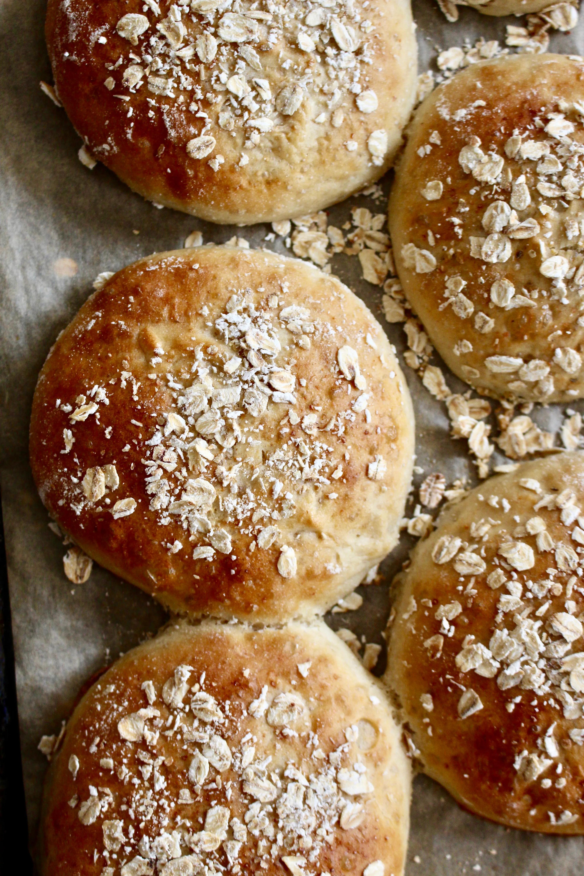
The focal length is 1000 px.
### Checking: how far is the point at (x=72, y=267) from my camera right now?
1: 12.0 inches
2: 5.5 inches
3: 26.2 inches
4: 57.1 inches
1

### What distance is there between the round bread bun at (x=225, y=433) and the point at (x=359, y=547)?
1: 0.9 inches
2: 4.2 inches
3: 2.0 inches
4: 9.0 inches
3

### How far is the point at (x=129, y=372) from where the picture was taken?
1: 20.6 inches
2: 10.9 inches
2

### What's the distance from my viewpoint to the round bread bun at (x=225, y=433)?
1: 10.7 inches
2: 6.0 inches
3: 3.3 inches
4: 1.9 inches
1

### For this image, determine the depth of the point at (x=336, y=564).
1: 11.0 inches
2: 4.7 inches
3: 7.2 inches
1

